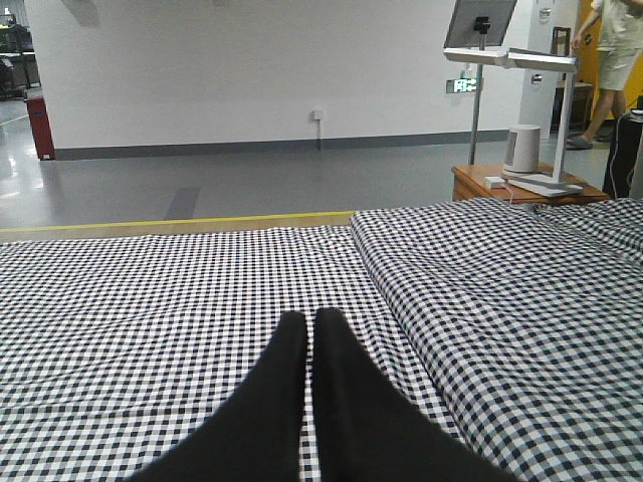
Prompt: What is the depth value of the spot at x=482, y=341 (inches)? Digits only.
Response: 31.4

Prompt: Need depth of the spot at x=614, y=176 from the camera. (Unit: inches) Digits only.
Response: 85.3

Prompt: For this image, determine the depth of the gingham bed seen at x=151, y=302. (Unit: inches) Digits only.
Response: 42.5

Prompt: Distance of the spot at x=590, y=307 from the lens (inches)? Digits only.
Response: 33.7

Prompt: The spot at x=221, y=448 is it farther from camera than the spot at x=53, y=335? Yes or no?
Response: no

